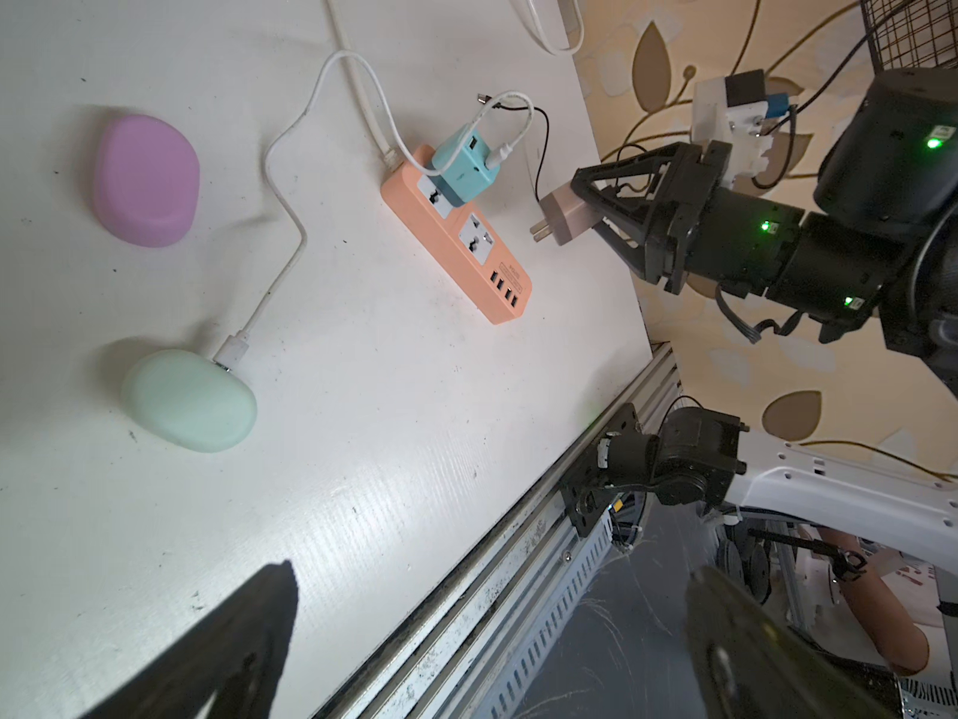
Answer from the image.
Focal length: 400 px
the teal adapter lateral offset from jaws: 0.7 in left
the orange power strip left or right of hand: left
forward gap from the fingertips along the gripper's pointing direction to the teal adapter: 10.7 in
